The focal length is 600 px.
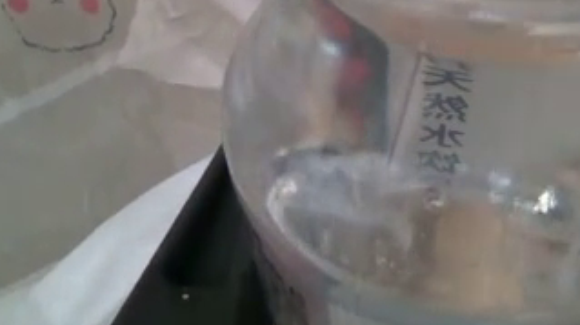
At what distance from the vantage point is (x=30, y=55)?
1.078ft

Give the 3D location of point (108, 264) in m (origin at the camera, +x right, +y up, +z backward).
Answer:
(-0.061, -0.035, -0.219)

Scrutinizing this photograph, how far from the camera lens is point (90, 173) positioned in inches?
12.19

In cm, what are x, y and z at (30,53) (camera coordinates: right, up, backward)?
(-13.2, 5.7, -32.9)

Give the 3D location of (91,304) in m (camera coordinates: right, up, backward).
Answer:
(-0.065, -0.047, -0.215)

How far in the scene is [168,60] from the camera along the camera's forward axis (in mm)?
385

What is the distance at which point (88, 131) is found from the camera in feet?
1.059

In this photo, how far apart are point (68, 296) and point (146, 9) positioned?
21.7 cm

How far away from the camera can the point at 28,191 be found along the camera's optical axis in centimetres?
28.8

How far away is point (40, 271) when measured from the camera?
26.6 centimetres

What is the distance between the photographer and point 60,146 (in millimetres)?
310

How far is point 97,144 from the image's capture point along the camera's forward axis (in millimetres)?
321

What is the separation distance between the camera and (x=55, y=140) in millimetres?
310
